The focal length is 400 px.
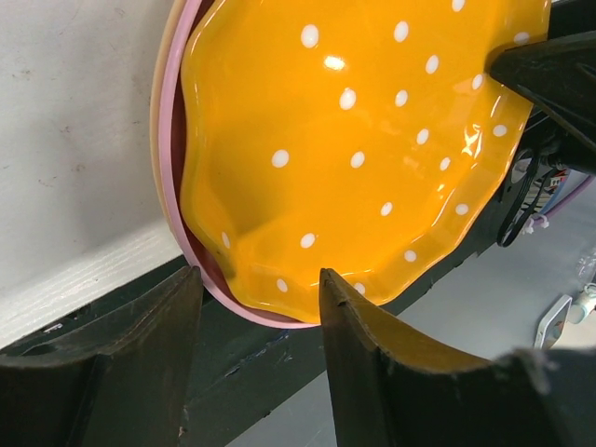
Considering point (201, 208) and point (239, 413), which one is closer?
point (201, 208)

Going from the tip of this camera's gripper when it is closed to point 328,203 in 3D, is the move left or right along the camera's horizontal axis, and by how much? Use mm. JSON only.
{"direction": "right", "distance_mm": 28}

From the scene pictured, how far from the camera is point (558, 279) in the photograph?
2.110ft

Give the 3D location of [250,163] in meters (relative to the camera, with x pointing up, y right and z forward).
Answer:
(0.023, -0.019, 0.156)

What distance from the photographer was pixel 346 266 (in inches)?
8.75

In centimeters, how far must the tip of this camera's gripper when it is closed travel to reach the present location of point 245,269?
2.3

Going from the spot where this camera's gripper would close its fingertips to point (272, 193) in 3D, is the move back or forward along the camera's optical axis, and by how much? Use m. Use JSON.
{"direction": "forward", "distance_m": 0.021}

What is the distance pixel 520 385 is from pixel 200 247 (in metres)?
0.126

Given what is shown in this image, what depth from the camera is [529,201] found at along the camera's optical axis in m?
0.416

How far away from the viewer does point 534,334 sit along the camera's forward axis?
27.97 inches

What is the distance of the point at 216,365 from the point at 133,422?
0.171 meters

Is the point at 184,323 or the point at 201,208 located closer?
the point at 184,323

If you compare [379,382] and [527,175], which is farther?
[527,175]

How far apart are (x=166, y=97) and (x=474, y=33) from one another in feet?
0.507

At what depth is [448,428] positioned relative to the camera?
4.6 centimetres

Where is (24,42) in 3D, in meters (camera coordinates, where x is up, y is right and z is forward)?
(0.057, -0.086, 0.120)

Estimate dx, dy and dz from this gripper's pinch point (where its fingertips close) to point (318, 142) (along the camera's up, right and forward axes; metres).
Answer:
(0.053, 0.023, 0.023)

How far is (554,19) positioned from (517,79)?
44 millimetres

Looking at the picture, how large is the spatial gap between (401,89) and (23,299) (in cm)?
18.4

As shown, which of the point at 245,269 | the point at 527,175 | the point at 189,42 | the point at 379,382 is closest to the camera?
the point at 379,382

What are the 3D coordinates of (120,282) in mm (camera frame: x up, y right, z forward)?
(-27, -81, 178)

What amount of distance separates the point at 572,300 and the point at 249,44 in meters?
0.783

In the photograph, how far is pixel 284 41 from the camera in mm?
142

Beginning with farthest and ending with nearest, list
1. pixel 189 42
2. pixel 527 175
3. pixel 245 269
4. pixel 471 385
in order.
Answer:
1. pixel 527 175
2. pixel 245 269
3. pixel 189 42
4. pixel 471 385

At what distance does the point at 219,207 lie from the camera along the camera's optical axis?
0.503 ft

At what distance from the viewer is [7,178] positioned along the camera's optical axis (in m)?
0.133

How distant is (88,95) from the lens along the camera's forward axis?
0.452 feet
